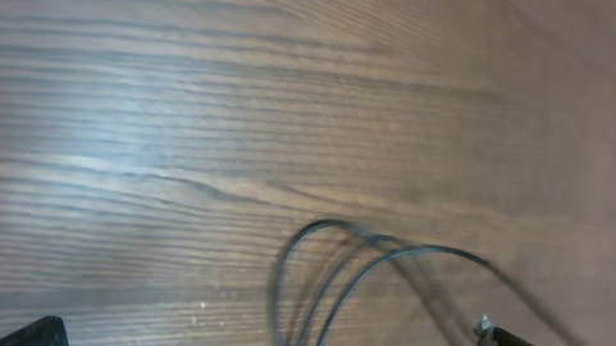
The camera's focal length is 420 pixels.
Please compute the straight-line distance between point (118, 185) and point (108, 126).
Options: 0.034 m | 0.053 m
0.034 m

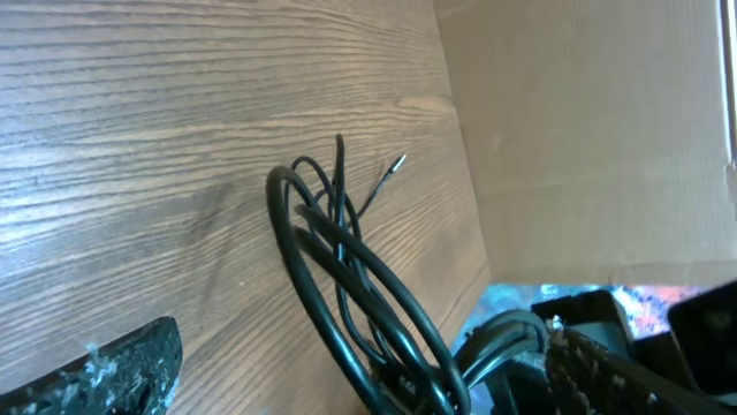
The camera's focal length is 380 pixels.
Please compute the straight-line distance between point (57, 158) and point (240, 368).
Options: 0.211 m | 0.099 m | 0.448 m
0.211 m

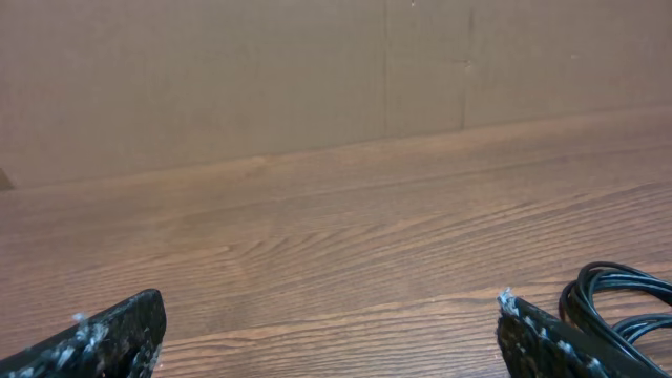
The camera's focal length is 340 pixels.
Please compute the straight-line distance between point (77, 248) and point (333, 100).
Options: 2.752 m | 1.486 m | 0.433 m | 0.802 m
0.433 m

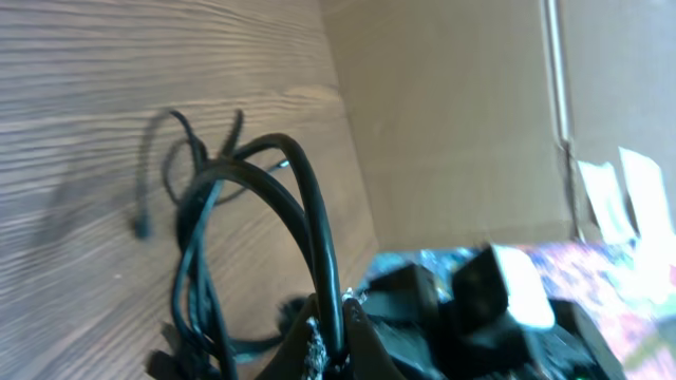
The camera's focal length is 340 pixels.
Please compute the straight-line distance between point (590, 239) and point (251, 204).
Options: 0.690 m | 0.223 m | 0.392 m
0.690 m

